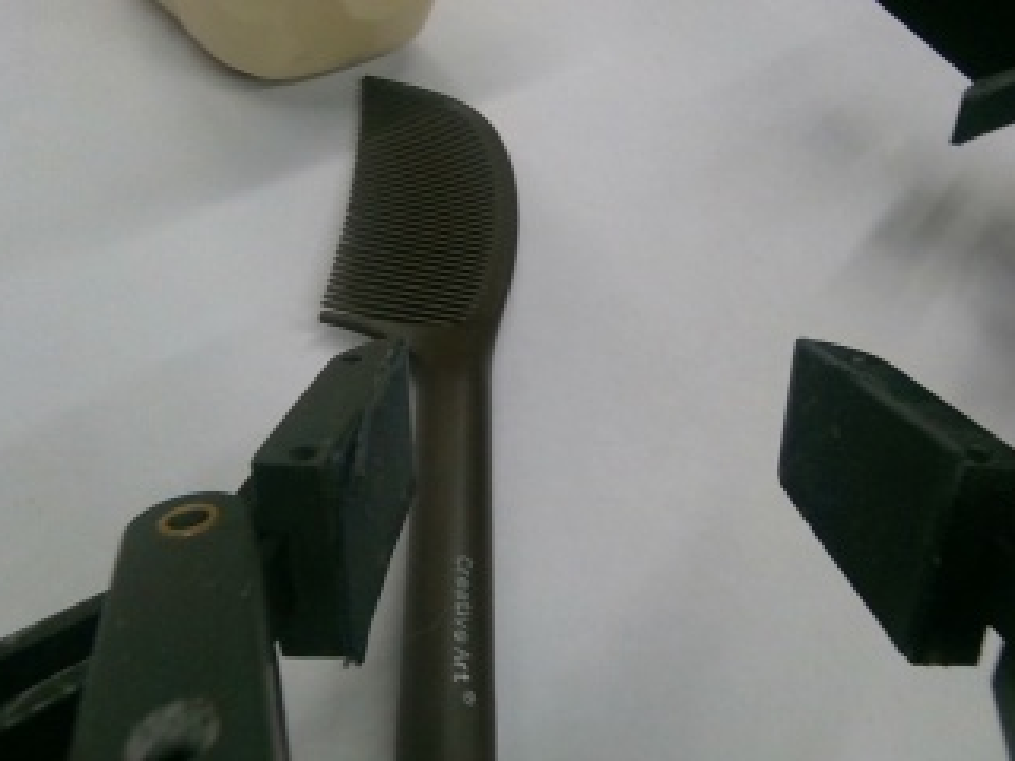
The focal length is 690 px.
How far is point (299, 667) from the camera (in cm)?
14.0
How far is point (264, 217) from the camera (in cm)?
19.1
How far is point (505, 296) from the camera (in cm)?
20.4
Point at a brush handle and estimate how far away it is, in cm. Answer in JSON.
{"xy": [448, 702], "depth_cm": 13.4}
